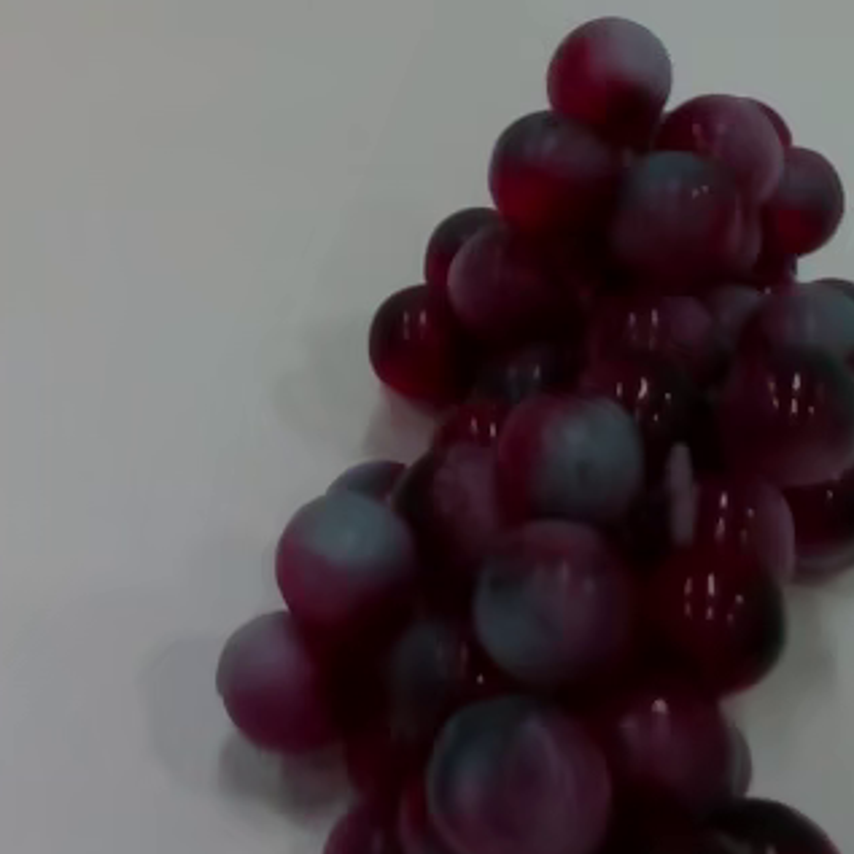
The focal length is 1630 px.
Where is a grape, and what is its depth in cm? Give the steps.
Position in the image: (515, 782)
Opposite edges: (427, 792), (610, 792)
Span in the image = 610 - 427 = 183 px
Real span ≈ 2.1 cm
Distance from the camera = focal length × real span / span in the image = 1630 × 2.1 / 183 = 18.7 cm
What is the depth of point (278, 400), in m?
0.299
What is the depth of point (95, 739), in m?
0.238
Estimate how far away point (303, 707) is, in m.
0.226
